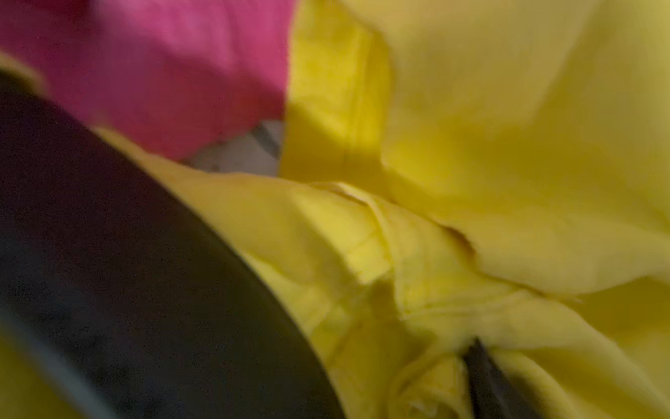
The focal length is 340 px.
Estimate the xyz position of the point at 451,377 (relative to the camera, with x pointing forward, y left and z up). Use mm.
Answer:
(75, -25, -33)

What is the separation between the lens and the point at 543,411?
0.078 m

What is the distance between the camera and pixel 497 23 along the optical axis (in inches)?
2.83

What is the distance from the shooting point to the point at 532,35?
0.075 meters

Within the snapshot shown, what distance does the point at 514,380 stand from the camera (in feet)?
0.261

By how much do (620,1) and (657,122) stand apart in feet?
0.100

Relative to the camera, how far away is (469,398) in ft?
0.246

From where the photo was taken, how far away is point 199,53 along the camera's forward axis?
0.081 meters

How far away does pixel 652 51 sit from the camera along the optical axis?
0.078 meters

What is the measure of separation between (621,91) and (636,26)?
15 millimetres

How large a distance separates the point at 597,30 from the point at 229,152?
108 millimetres

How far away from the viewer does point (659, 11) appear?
0.076 meters

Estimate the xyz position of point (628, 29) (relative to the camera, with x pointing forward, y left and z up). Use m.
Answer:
(0.077, -0.072, 0.041)

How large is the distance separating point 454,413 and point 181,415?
56mm

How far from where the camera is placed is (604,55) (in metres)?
0.079

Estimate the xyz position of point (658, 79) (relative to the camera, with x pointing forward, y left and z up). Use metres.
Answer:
(0.079, -0.082, 0.030)
